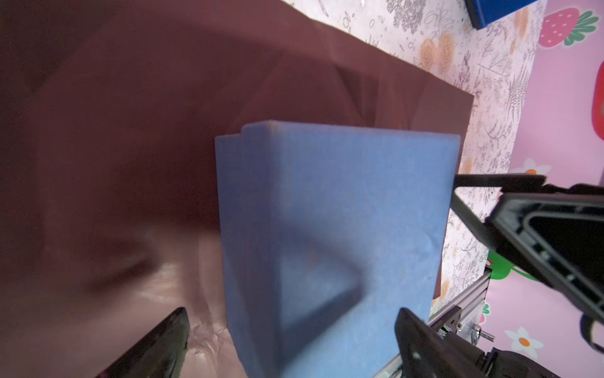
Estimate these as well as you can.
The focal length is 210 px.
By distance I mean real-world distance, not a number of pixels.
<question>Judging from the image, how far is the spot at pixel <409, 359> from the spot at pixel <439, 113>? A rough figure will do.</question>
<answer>~11 in</answer>
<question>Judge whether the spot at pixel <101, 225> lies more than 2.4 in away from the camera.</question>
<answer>yes</answer>
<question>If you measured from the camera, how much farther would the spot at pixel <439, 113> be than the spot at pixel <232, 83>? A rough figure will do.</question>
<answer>~5 in</answer>
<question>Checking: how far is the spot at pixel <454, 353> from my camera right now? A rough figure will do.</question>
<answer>~3 in</answer>
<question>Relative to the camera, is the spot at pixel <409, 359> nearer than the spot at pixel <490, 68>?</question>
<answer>yes</answer>
